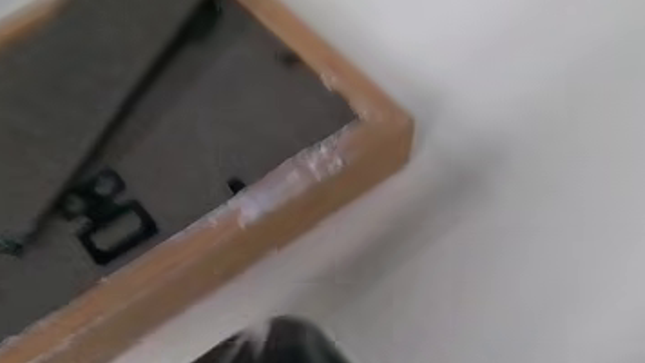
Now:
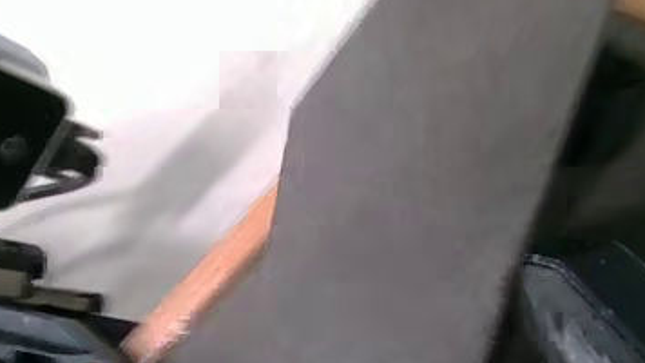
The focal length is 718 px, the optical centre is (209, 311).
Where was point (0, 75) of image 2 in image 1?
out of view
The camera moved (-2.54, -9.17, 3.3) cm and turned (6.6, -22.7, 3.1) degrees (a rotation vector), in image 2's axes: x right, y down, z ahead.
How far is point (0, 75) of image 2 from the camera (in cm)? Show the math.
In image 1: out of view, so can't triangulate
Depth by eye ≈ 18.0 cm
